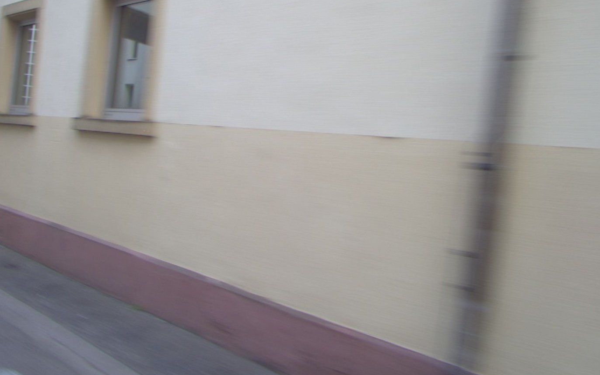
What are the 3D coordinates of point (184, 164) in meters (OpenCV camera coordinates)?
(-1.11, -0.21, 4.08)

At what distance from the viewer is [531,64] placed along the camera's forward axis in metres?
2.52

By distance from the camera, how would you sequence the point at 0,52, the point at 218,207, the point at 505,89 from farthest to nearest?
the point at 0,52, the point at 218,207, the point at 505,89

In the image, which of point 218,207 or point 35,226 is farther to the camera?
point 35,226

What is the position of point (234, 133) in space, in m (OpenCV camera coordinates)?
(-0.57, -0.46, 3.74)

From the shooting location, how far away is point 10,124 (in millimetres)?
6167

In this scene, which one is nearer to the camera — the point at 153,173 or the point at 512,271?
the point at 512,271

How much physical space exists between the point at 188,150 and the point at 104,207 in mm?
1465

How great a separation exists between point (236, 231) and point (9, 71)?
17.5ft

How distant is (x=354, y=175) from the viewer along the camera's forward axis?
10.1 ft

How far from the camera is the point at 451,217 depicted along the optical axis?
2.71 meters

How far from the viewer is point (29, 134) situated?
5859mm

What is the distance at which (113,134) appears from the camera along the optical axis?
4.73m

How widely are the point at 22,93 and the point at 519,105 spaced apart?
7151 millimetres

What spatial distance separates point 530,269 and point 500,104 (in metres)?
0.89

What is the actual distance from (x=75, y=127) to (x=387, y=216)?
3992 mm

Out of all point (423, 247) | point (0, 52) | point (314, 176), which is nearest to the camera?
point (423, 247)

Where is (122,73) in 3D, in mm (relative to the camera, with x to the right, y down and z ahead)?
(-2256, -1396, 5381)

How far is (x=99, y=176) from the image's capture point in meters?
4.85

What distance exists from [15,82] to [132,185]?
3690 mm

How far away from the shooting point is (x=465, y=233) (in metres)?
2.65

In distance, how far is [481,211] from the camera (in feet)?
8.41

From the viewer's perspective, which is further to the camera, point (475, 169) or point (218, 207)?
point (218, 207)
